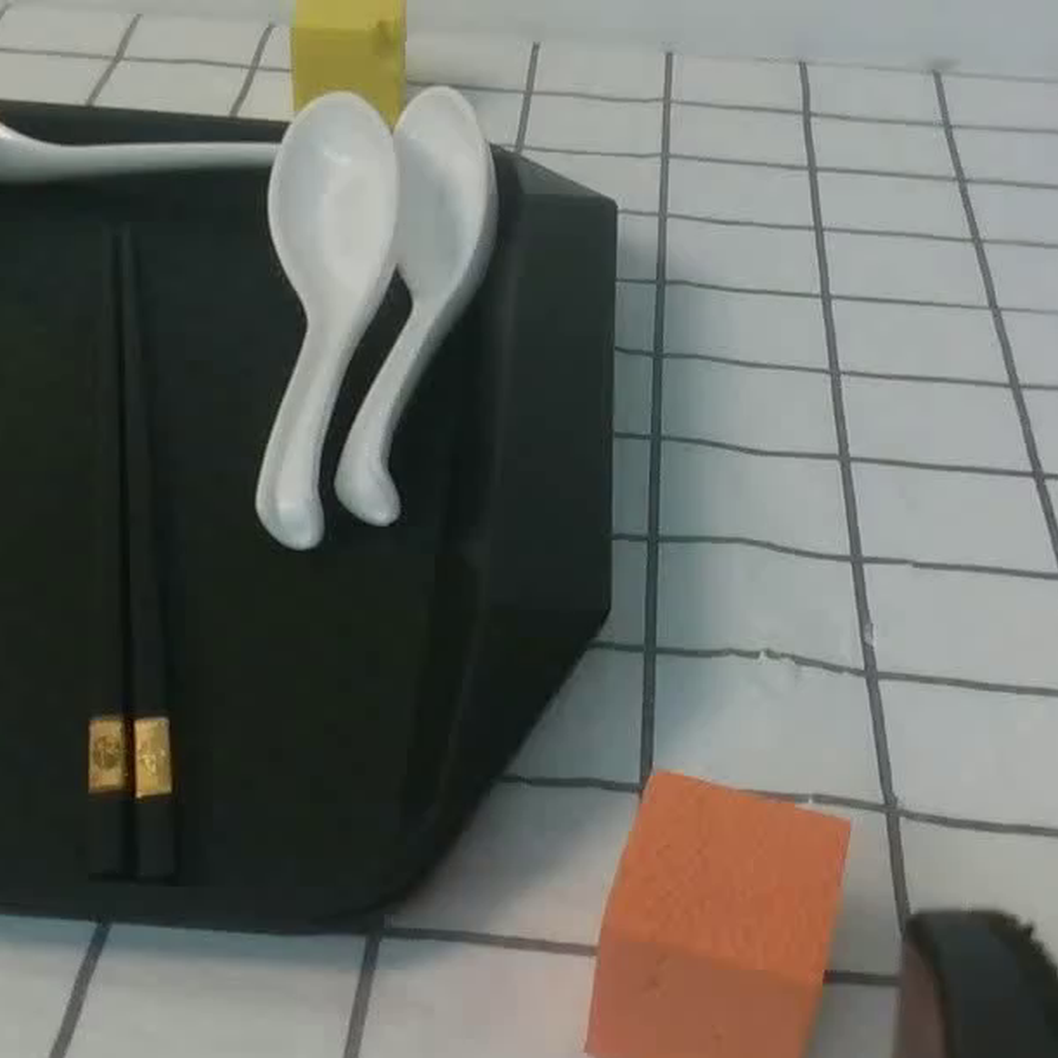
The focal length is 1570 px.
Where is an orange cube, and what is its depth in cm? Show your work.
Position in the image: (724, 935)
Opposite edges: (605, 911), (828, 967)
Size in pixels = sqrt((828 - 605)^2 + (967 - 911)^2) = 230 px
Physical size ≈ 3.3 cm
Distance = focal length * physical size / size in pixels = 1570 * 3.3 / 230 = 22.5 cm
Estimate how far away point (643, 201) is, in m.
0.451
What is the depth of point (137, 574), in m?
0.326
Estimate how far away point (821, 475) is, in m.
0.361
